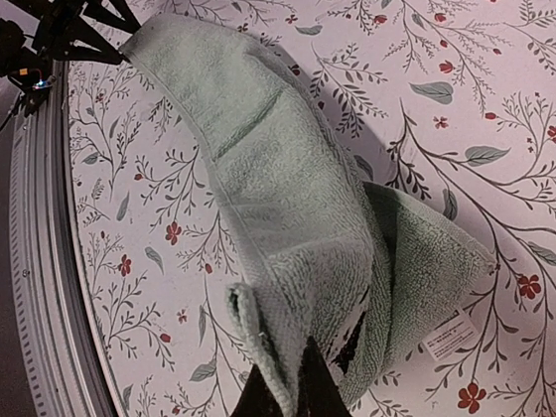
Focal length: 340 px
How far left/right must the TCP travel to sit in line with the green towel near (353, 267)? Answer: 2.8 cm to the right.
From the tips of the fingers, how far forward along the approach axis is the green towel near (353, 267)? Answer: About 4.5 cm.
